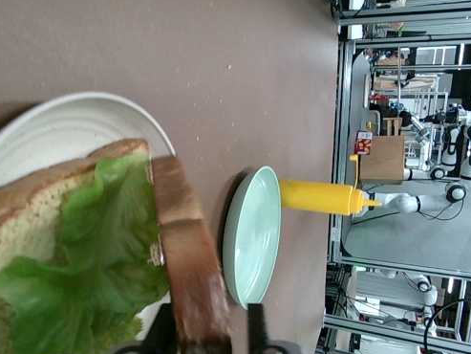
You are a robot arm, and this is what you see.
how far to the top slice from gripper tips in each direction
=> Left: 0.2 inches, up: 1.2 inches, back: 0.9 inches.
